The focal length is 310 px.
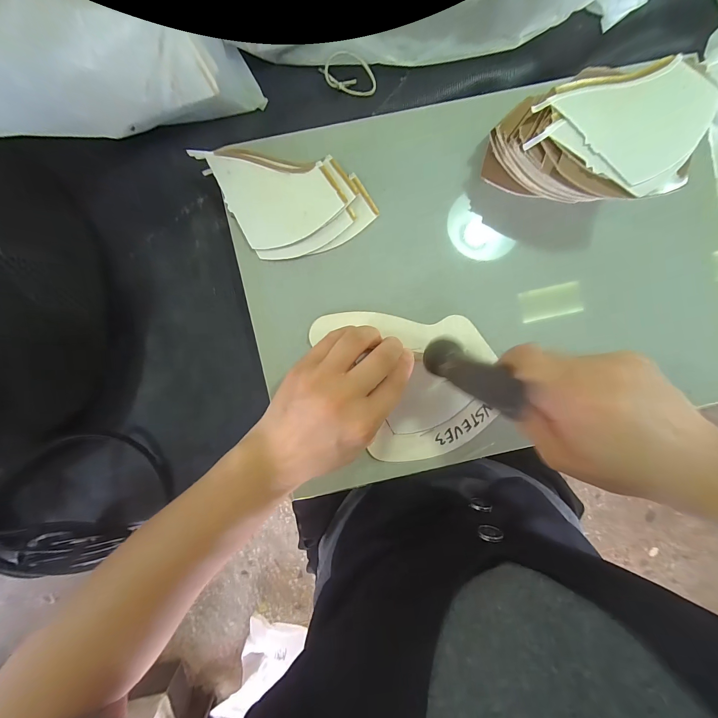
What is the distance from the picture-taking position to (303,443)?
7.87 inches

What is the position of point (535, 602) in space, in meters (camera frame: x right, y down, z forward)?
(0.093, 0.128, 0.163)

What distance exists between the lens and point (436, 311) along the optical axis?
0.833 ft

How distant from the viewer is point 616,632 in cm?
14.5

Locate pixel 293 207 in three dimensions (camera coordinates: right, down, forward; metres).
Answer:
(-0.050, -0.116, 0.237)

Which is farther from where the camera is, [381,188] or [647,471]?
[381,188]

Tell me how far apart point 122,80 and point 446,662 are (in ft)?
1.275

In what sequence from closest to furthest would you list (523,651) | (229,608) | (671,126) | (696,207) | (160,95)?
(523,651)
(671,126)
(160,95)
(696,207)
(229,608)

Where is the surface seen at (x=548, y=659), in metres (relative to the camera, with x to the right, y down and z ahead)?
(0.091, 0.144, 0.148)

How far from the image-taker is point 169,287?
26.1 cm

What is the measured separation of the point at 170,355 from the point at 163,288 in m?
0.057

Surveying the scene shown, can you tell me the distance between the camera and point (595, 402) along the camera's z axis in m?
0.167

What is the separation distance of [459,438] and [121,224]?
12.92 inches

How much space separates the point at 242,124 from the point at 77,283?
186 mm

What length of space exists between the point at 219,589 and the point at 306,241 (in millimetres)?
1219

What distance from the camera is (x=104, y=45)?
18.8 cm

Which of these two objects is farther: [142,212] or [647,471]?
[142,212]

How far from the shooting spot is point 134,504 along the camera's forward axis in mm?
266

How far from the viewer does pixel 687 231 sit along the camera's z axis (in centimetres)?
25.6

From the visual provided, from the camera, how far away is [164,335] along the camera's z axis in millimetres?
263

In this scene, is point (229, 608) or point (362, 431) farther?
point (229, 608)

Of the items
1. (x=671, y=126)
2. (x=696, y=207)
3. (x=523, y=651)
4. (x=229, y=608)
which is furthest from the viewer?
(x=229, y=608)

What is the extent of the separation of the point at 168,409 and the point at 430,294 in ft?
0.808
